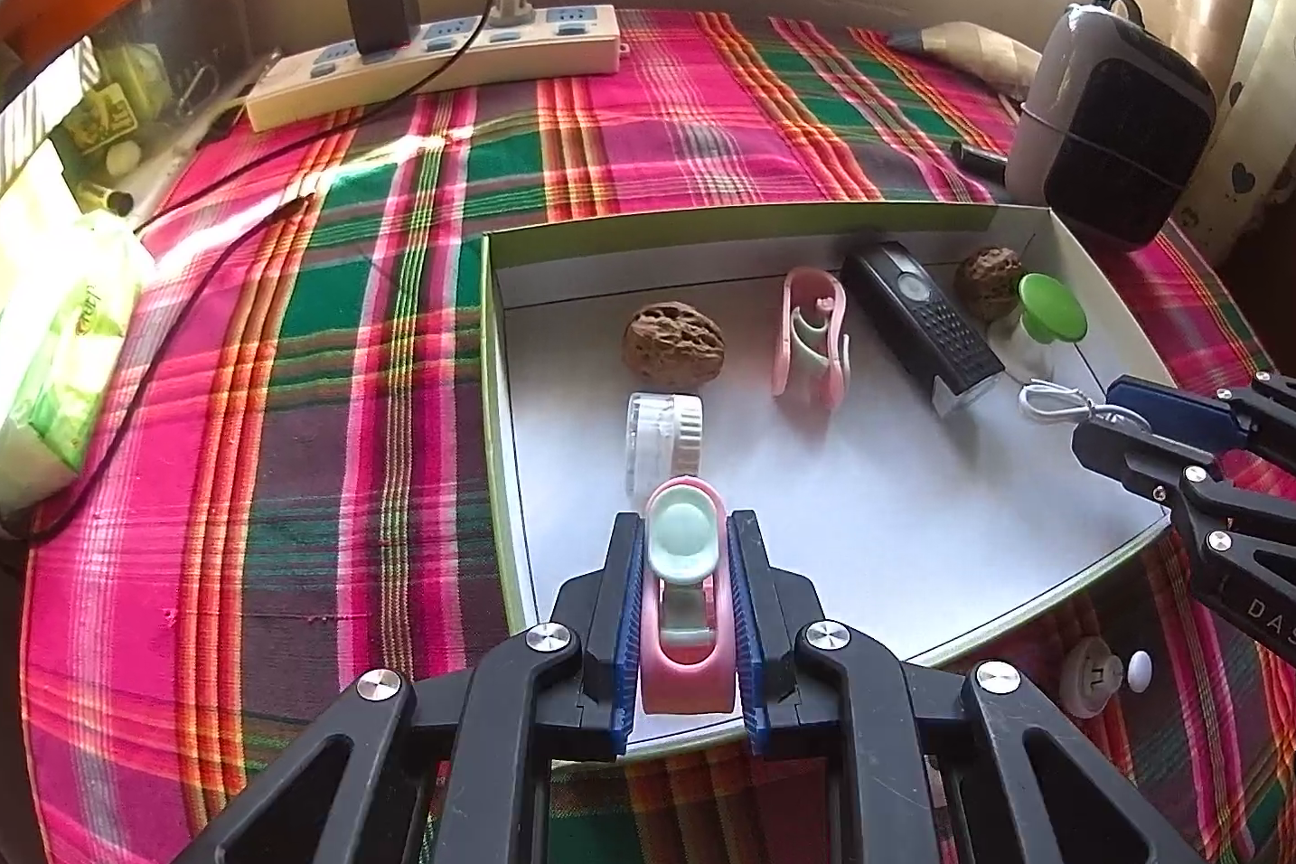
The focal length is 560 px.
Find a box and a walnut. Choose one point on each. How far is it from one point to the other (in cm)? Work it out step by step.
Box: pixel (935, 532), depth ≈ 15.4 cm
Walnut: pixel (670, 341), depth ≈ 15.4 cm
Gap across the image ≈ 9.9 cm
Depth gap = 15.4 − 15.4 = 0.0 cm
Distance = √(gap across the image² + depth gap²) = √(9.9² + 0.0²) = 9.9 cm
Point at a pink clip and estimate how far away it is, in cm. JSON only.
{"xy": [684, 680], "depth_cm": 9.4}
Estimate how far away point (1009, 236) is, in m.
0.21
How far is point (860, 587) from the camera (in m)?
0.14
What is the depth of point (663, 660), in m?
0.10
